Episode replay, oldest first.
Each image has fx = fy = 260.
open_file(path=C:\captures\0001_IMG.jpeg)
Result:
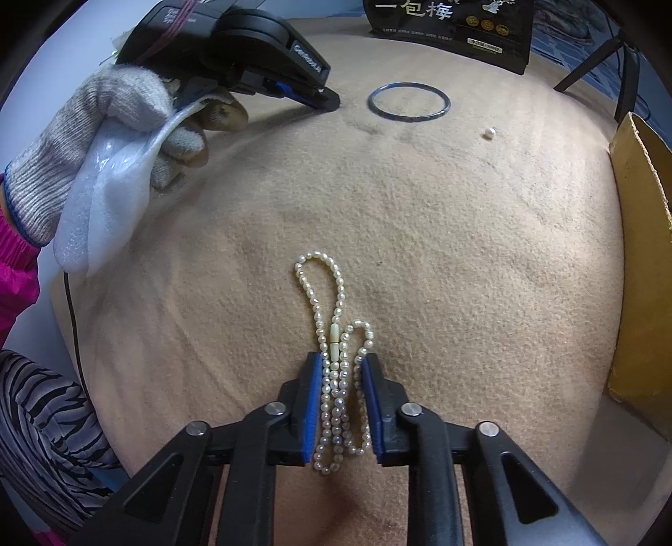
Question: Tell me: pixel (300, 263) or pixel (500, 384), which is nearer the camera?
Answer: Pretty sure it's pixel (500, 384).

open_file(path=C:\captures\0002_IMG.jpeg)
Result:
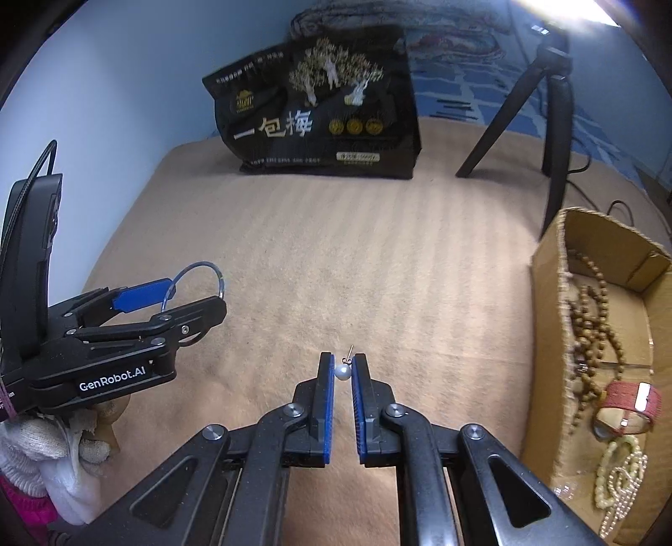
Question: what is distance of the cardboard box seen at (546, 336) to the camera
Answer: Estimated at 11.7 cm.

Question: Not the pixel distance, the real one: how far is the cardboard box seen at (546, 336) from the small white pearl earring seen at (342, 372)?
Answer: approx 12.4 cm

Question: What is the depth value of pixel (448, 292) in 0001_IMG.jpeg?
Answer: Close to 12.1 cm.

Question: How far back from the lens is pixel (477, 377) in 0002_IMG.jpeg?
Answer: Roughly 14.3 cm from the viewpoint.

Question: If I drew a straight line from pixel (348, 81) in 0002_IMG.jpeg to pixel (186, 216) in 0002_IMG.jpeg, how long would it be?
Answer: 26.4 cm

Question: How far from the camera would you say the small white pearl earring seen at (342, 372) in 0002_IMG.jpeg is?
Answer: The depth is 11.9 cm.

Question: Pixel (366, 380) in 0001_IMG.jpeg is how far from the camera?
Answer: Estimated at 9.6 cm.

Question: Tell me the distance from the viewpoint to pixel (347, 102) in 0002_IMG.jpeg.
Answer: Maybe 20.1 cm.

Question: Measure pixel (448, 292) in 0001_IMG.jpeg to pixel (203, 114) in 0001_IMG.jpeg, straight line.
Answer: Around 16.5 cm.

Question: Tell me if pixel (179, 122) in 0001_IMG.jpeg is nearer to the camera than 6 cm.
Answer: no

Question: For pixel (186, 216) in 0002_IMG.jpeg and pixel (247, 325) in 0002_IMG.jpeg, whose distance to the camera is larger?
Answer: Pixel (186, 216) in 0002_IMG.jpeg lies farther out.

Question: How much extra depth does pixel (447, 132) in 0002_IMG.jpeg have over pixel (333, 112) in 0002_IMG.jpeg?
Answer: The gap is 6.2 cm.

